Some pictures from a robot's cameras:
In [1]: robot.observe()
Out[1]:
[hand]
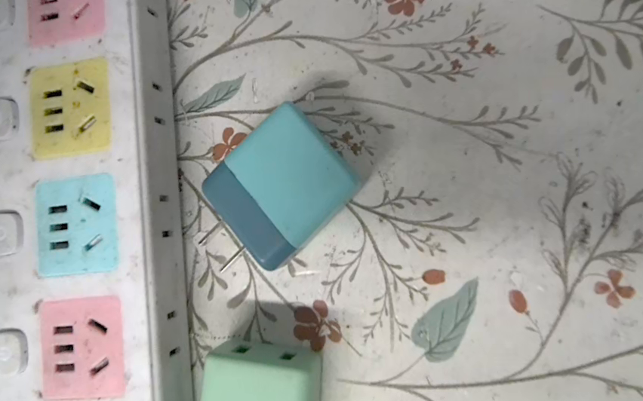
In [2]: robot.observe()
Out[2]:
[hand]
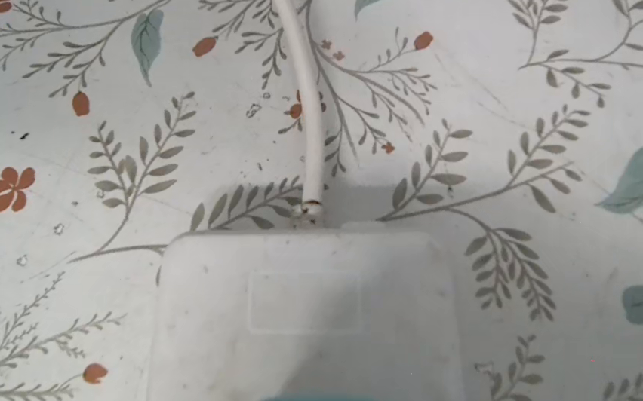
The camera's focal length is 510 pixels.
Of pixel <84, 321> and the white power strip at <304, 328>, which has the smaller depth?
The white power strip at <304, 328>
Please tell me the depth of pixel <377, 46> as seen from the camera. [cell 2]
19.1 centimeters
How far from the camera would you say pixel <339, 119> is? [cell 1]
20.4 centimeters
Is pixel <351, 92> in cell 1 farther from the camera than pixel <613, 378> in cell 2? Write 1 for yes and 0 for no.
1
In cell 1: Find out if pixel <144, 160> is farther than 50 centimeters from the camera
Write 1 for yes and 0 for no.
0
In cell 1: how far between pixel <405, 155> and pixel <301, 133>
4.4 centimeters
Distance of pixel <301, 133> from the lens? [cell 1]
18.0 centimeters
